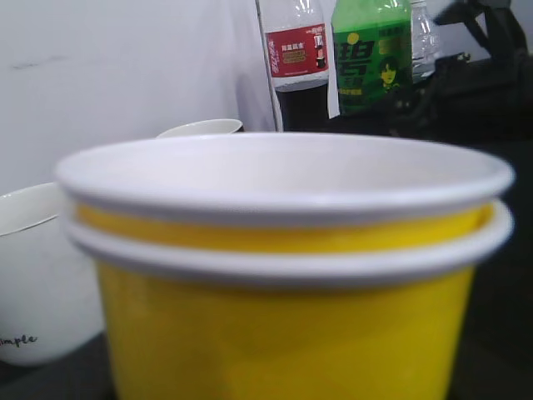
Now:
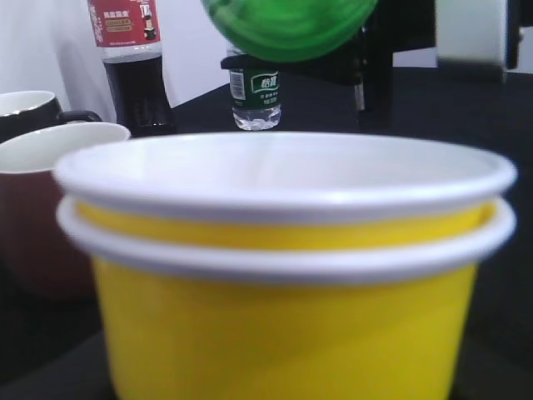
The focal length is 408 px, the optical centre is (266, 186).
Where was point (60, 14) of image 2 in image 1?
[238, 50]
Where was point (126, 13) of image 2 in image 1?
[301, 45]
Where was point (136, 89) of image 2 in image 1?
[303, 115]
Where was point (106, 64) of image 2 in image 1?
[278, 93]
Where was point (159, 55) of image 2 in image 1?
[326, 82]
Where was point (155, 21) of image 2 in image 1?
[325, 50]
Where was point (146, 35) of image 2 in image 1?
[317, 64]
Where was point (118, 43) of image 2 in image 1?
[292, 73]
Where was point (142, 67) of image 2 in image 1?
[311, 94]
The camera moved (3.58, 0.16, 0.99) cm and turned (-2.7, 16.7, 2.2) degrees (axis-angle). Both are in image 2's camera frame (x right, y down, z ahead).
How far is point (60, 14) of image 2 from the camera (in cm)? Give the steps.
Same point in image 1: (238, 50)
Lens distortion: small
Without the rotation = (238, 50) rotated by (2.7, -16.7, -2.2) degrees = (104, 22)
Disparity in x = 104 - 60 = 44 px
Pixels from centre = 104 - 266 = -162 px
Depth = (focal length · move right - pixels from centre · move ahead) / disparity = (408 · 3.58 - (-162) · 0.99) / 44 = (1460.64 - (-160.38)) / 44 = 1621.02 / 44 = 36.8 cm
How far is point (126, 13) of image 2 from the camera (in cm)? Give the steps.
Same point in image 1: (301, 45)
Lens distortion: small
Without the rotation = (301, 45) rotated by (2.7, -16.7, -2.2) degrees = (174, 21)
Disparity in x = 174 - 126 = 48 px
Pixels from centre = 174 - 266 = -92 px
Depth = (focal length · move right - pixels from centre · move ahead) / disparity = (408 · 3.58 - (-92) · 0.99) / 48 = (1460.64 - (-91.08)) / 48 = 1551.72 / 48 = 32.3 cm
